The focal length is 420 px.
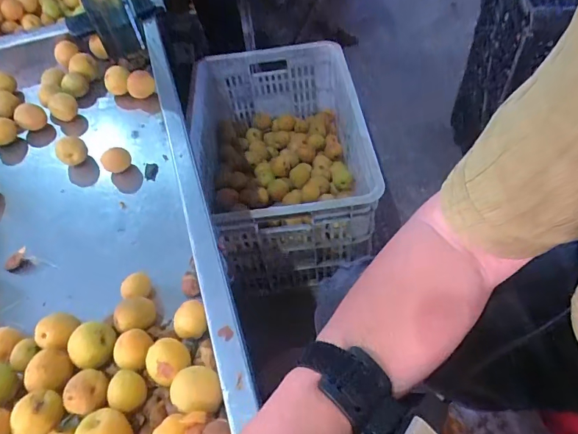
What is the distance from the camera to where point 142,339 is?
413 millimetres

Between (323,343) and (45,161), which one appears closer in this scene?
(323,343)

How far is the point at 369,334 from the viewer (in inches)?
10.60

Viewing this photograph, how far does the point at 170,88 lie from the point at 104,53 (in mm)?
257

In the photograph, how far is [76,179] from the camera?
2.067 ft

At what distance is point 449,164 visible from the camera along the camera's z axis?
108.9 centimetres

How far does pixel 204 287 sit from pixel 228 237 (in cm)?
34.8

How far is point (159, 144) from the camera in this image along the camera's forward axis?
64.7cm

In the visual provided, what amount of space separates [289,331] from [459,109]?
0.717m

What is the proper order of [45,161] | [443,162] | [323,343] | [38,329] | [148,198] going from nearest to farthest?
[323,343], [38,329], [148,198], [45,161], [443,162]

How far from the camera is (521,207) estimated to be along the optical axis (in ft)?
0.830

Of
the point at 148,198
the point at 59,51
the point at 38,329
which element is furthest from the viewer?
the point at 59,51

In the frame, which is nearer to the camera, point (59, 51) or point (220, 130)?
point (59, 51)

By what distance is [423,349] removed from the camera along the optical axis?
27.1 centimetres

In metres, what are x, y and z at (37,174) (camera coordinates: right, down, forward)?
(-0.386, -0.065, 0.641)

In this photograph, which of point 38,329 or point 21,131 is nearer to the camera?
point 38,329

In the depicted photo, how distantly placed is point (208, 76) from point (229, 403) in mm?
931

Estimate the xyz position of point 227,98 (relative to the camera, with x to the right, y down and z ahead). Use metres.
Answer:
(-0.170, -0.328, 1.159)

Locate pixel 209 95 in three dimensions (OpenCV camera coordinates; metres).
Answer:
(-0.218, -0.333, 1.141)

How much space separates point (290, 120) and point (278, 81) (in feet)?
0.409

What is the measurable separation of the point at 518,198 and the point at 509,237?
0.104ft

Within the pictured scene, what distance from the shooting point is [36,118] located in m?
0.699

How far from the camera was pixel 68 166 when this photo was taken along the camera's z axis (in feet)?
2.073
